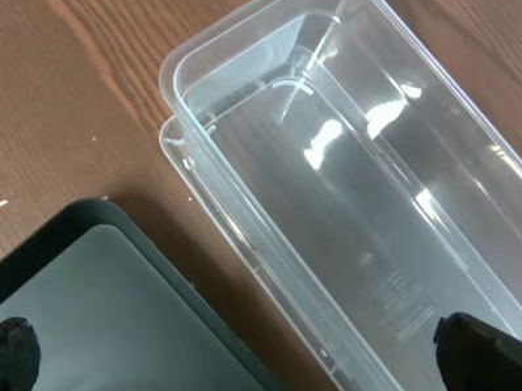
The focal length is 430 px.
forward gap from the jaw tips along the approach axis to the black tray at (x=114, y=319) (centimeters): 13.8
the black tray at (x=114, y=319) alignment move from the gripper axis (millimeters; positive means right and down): (-77, 124)
